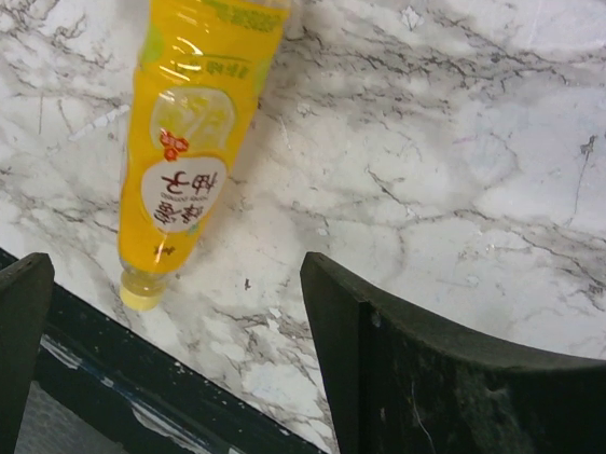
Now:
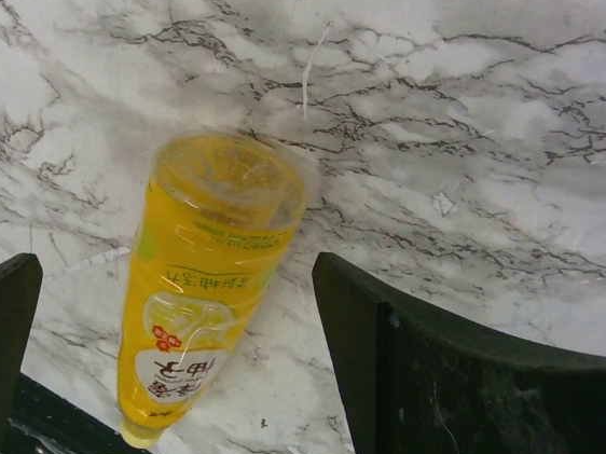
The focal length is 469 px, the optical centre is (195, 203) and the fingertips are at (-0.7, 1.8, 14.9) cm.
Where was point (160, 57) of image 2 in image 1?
out of view
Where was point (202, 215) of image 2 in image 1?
out of view
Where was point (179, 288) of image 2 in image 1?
[186, 78]
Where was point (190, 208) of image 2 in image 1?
out of view
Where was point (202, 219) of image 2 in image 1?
out of view
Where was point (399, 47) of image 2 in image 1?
out of view
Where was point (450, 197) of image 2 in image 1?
[416, 10]
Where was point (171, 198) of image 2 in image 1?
out of view
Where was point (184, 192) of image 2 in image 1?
out of view
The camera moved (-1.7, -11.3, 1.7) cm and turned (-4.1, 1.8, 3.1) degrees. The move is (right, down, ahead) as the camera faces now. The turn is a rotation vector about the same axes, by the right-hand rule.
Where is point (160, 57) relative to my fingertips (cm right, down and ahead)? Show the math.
In image 1: out of view, so can't triangulate
Estimated depth ≈ 23.4 cm
Right of the camera = (x - centre x) · depth / focal length = (160 - 195) · 23.4 / 469 = -1.7 cm
Down from the camera = (y - centre y) · depth / focal length = (57 - 203) · 23.4 / 469 = -7.3 cm
From the fingertips = (right, down, depth) - fingertips = (-1.7, -7.3, 23.4) - (-0.7, 1.8, 14.9) = (-1.0, -9.1, 8.5) cm
Between the fingers? no
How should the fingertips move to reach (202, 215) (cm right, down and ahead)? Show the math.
In image 1: out of view, so can't triangulate
Estimated depth ≈ 17.5 cm
Right of the camera = (x - centre x) · depth / focal length = (202 - 195) · 17.5 / 469 = 0.3 cm
Down from the camera = (y - centre y) · depth / focal length = (215 - 203) · 17.5 / 469 = 0.4 cm
From the fingertips = (right, down, depth) - fingertips = (0.3, 0.4, 17.5) - (-0.7, 1.8, 14.9) = (1.0, -1.4, 2.6) cm
Between the fingers? no
